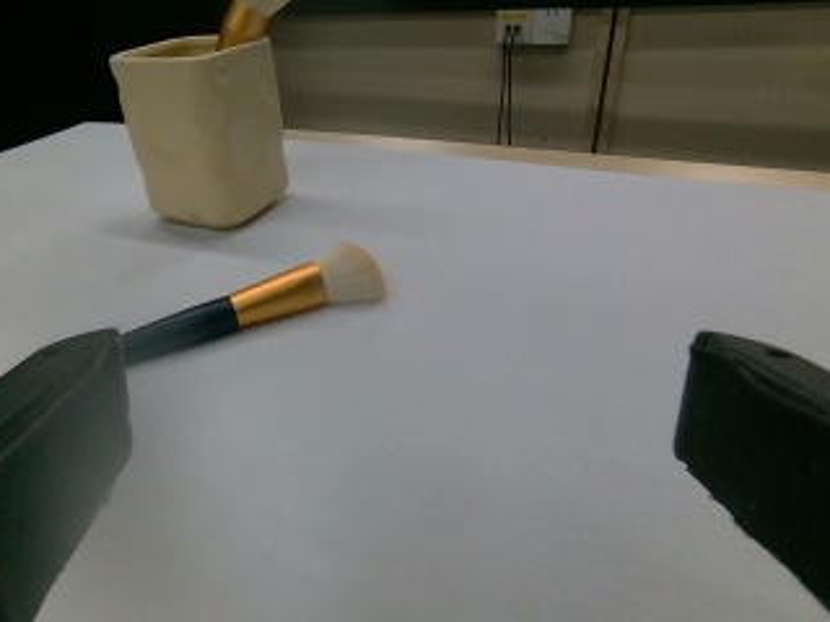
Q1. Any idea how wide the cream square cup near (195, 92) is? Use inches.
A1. Something like 3.7 inches.

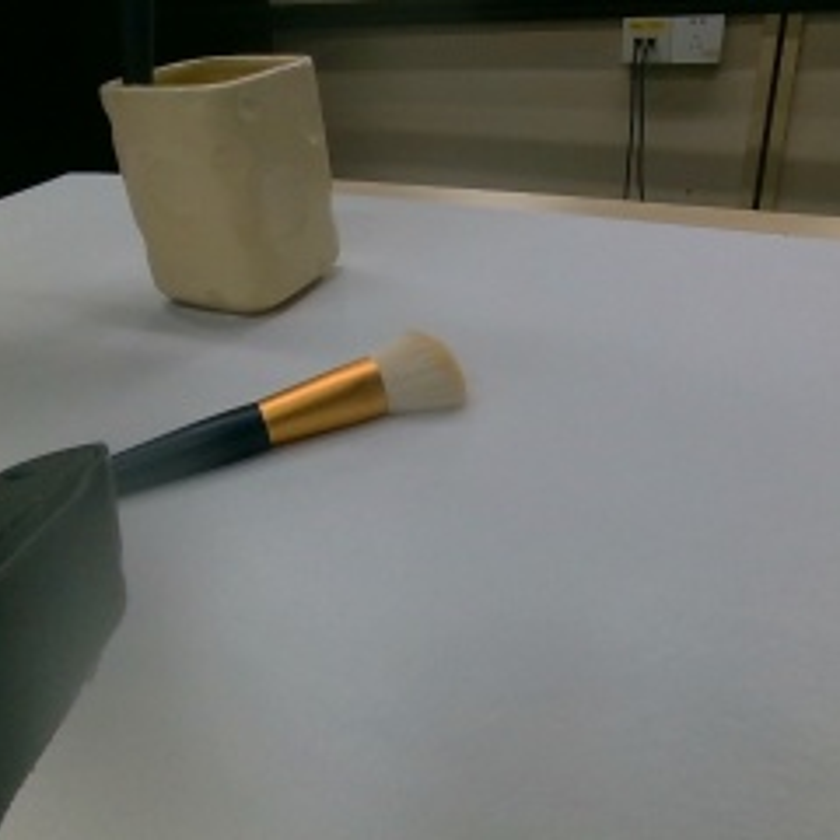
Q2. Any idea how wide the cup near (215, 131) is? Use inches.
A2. Something like 3.8 inches.

